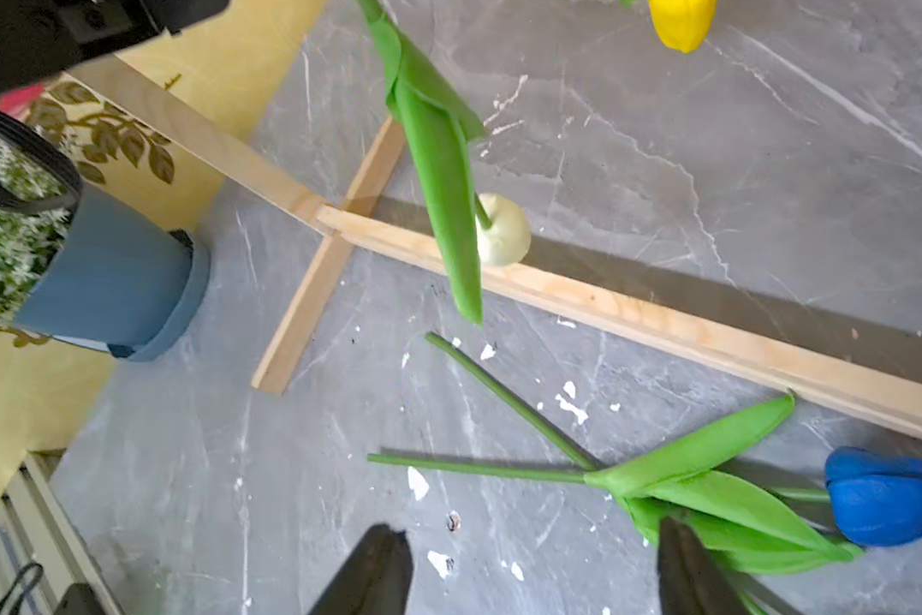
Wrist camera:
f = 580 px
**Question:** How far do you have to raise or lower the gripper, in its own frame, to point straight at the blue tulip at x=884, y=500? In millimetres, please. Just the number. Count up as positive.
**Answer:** -100

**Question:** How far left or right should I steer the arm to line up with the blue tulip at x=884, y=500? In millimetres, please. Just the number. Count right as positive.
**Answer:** 140

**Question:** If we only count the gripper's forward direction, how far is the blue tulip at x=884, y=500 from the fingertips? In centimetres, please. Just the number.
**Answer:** 9.4

